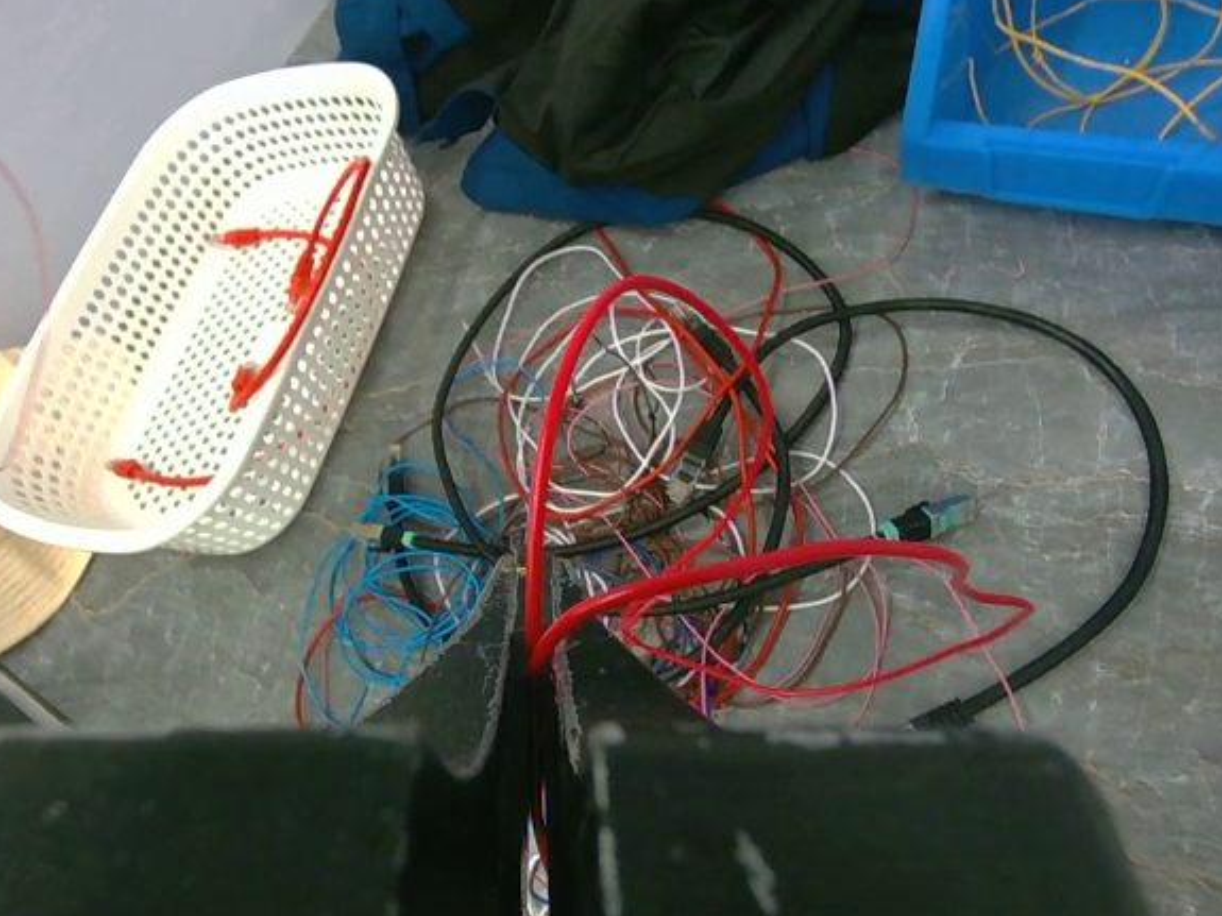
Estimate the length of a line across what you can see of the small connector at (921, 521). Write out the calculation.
Real span ≈ 4.4 cm
Endpoints: (878, 531), (973, 511)
Span in the image = √((973 - 878)² + (531 - 511)²) = 97 px
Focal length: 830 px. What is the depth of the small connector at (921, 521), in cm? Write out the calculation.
Depth = focal length · real span / span in the image = 830 · 4.4 / 97 = 37.6 cm
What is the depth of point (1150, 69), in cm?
41.5
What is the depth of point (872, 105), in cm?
45.9
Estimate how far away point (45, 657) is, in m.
0.556
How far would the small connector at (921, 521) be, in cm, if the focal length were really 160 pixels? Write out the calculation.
Depth = focal length · real span / span in the image = 160 · 4.4 / 97 = 7.3 cm
